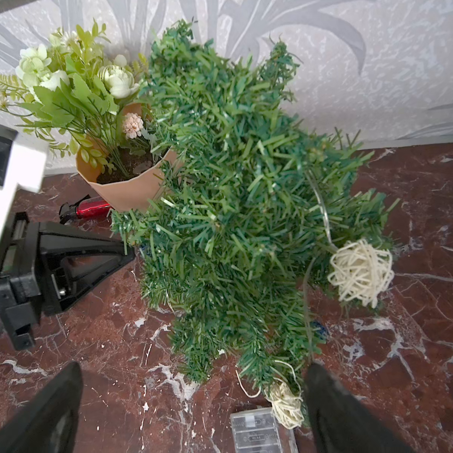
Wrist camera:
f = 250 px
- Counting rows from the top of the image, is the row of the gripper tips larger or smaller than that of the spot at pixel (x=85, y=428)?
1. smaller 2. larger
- 1.
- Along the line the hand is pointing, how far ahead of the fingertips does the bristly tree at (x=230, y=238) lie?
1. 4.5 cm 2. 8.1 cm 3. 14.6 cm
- 2.
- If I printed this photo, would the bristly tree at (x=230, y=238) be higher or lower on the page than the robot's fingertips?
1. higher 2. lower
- 1.
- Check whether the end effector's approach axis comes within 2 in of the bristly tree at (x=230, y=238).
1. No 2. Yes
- 2.
